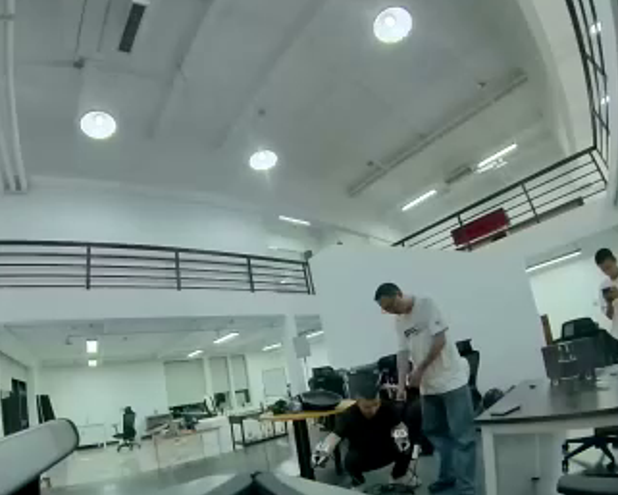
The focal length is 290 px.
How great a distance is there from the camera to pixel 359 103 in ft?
19.253

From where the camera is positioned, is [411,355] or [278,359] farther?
[278,359]

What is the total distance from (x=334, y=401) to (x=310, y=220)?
5.623 m

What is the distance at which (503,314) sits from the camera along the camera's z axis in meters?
3.655

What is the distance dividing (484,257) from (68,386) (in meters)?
9.391

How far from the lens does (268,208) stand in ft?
22.213

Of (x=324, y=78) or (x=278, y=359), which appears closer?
(x=324, y=78)

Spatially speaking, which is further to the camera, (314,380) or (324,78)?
(324,78)

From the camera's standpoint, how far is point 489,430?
1030 millimetres

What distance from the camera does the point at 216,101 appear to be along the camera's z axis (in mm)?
5196

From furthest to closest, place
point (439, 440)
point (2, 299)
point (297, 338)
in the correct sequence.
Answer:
point (297, 338) → point (2, 299) → point (439, 440)

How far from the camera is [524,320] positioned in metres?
3.463

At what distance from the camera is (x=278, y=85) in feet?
16.986

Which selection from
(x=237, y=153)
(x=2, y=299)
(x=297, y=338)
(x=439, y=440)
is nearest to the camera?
(x=439, y=440)

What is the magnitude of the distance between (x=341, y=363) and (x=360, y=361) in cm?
43.1

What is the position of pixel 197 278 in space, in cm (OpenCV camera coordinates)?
(-197.2, 48.9, 495.1)

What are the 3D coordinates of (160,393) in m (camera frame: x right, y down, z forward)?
(-4.132, 3.937, 6.715)

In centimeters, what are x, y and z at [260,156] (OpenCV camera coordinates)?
(-82.8, -164.7, 535.5)

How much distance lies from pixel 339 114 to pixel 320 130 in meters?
0.519

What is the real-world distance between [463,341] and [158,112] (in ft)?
19.836

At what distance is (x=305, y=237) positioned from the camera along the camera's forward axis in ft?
27.884

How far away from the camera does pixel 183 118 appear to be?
5.298m

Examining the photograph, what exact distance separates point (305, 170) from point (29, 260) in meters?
6.066
